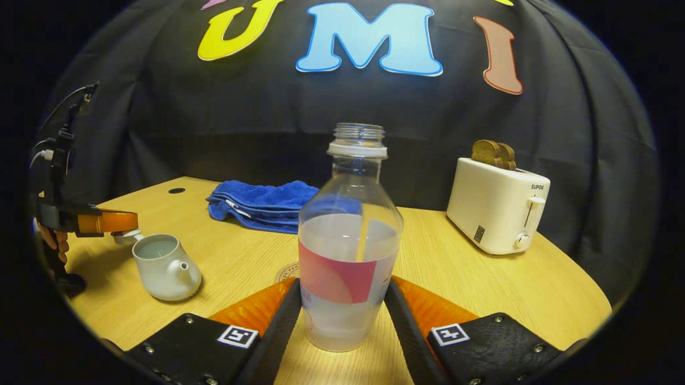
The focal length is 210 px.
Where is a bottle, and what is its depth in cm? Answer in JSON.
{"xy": [348, 244], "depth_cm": 9.8}
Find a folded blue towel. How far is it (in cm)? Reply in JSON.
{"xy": [262, 203], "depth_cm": 37.2}
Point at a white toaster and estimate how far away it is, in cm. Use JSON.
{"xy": [497, 205], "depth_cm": 27.4}
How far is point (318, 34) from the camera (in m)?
0.405
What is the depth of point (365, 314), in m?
0.113
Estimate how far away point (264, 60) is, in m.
0.452
